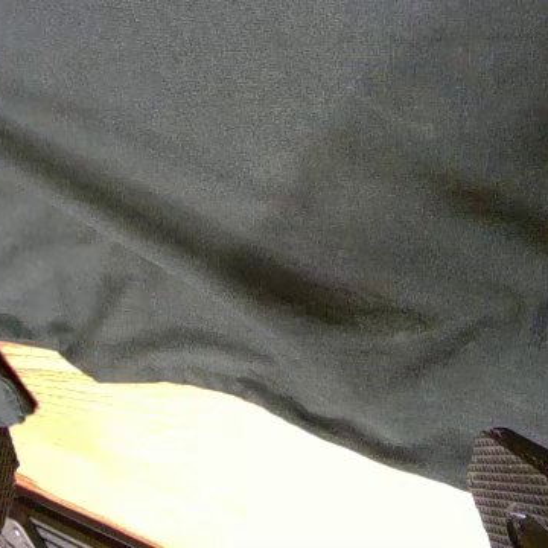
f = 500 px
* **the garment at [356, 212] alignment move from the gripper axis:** right by 0.036 m; up by 0.023 m
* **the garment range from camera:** 0.157 m
